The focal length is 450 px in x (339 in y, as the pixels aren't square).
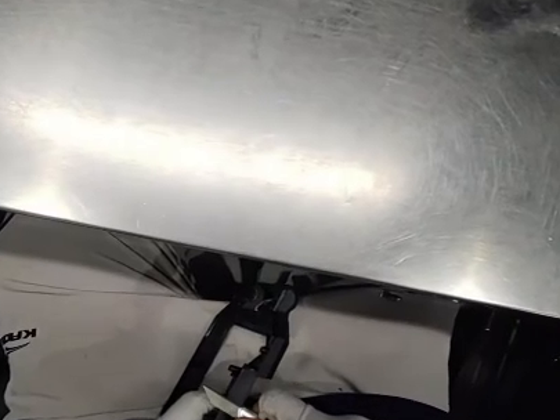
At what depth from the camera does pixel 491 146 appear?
0.876 ft

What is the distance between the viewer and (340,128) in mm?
251

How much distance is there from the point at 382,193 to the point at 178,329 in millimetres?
231

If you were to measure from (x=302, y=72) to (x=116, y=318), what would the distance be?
0.28 m

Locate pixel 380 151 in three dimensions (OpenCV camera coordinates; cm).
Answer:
(5.4, -4.1, 25.4)

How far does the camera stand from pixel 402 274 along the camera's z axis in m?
0.25

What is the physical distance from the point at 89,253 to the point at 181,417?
19.4 cm

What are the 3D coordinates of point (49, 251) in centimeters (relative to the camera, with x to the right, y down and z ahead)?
(-19.3, 4.6, 36.2)

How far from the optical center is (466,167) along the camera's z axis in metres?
0.26

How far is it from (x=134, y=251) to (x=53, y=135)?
0.637 ft

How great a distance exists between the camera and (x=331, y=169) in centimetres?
24.5

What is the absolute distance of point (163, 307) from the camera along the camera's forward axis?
365mm

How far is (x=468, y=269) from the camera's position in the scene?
0.26m

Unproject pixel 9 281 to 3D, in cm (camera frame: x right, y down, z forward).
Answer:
(-22.1, 7.7, 34.9)

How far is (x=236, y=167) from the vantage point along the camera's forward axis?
9.27 inches

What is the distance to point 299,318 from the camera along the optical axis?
38.4 cm
